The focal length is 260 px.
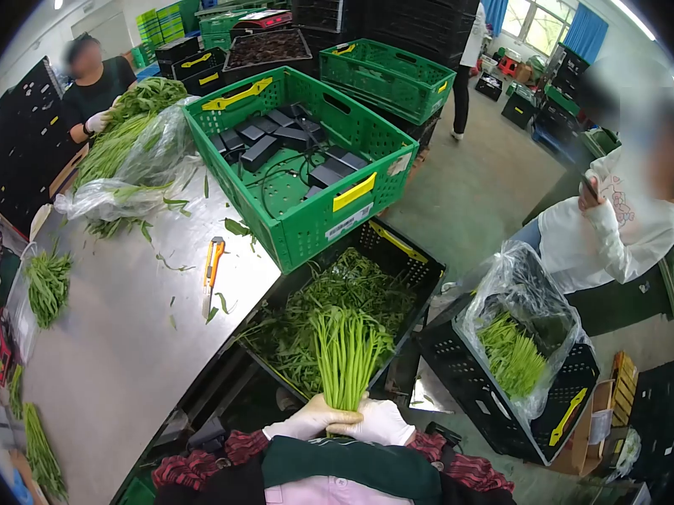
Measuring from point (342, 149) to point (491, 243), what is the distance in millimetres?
1479

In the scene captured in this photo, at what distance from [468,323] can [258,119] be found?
3.082 feet

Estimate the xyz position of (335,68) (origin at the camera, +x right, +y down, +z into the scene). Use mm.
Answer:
(-11, -939, 1074)

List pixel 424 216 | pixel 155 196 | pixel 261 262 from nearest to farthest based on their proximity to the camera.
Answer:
pixel 261 262 → pixel 155 196 → pixel 424 216

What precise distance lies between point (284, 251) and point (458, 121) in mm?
2433

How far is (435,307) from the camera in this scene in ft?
2.850

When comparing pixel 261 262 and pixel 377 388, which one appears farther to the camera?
pixel 377 388

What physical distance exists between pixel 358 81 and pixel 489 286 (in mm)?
1102

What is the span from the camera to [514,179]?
196.8 cm

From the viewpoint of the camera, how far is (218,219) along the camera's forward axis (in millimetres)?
689

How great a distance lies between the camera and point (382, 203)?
0.678 meters

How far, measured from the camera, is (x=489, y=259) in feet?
2.173

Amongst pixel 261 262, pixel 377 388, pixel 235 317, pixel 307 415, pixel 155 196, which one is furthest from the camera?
pixel 377 388

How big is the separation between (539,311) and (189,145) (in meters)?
1.323

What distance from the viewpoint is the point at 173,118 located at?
0.677 m

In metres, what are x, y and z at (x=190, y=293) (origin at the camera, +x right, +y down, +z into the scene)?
(-0.375, 0.101, 0.582)

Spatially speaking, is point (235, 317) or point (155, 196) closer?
point (235, 317)

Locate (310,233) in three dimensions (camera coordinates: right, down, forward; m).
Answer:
(-0.056, -0.041, 0.537)

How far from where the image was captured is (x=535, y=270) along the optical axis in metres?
0.638

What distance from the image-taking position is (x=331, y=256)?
105.6cm

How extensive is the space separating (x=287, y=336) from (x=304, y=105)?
2.627 ft

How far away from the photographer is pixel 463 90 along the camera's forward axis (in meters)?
1.904
